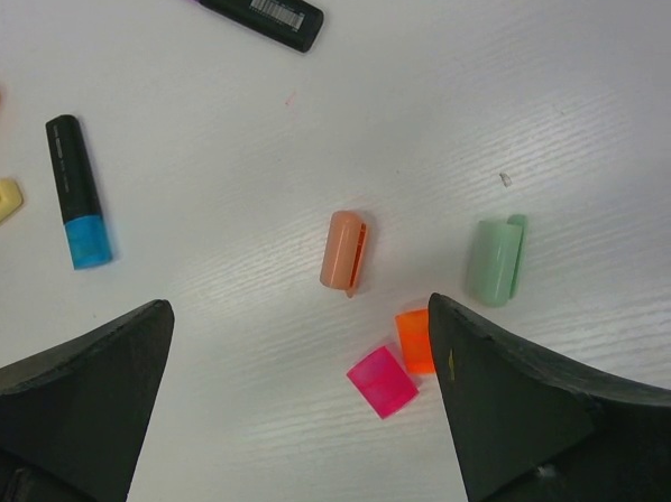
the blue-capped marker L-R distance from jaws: 14.8 centimeters left
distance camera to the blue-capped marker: 29.1 centimeters
